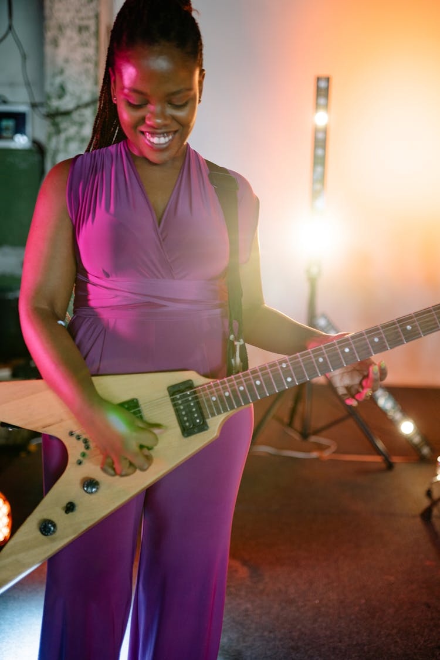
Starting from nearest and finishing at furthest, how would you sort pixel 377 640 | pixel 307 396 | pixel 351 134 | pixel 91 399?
pixel 91 399 → pixel 377 640 → pixel 307 396 → pixel 351 134

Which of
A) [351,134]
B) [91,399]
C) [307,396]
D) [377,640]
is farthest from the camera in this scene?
[351,134]

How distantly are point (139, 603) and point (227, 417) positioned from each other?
1.73 ft

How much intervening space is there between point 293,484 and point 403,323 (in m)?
2.49

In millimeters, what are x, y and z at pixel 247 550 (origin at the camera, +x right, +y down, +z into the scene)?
(136, 1072, 2836)

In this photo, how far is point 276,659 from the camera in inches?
81.3

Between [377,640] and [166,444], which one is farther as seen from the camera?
[377,640]

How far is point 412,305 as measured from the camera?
6.20 m

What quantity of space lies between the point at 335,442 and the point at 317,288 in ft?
7.18

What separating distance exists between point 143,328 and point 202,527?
18.4 inches

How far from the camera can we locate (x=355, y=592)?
2492mm

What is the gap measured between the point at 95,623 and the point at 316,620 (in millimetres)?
1298

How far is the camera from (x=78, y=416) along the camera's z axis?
1.19 meters

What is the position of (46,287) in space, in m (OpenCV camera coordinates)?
(-0.37, -0.09, 1.23)

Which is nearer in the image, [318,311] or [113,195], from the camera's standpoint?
[113,195]

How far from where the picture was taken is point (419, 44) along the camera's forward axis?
570 cm

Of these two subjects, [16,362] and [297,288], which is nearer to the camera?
[16,362]

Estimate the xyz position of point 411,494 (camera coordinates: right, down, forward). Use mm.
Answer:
(1171, 1008, 3559)

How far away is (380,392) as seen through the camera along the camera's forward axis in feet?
12.8

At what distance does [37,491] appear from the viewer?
3.43m

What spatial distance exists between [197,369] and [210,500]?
0.30 m

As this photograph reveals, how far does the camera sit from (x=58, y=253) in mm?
1240

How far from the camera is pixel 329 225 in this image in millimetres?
6121
